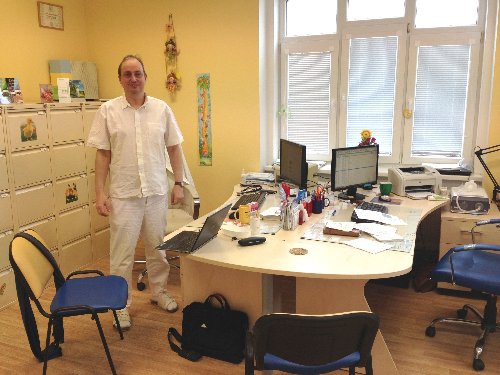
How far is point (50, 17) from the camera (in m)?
4.701
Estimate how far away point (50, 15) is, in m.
4.701
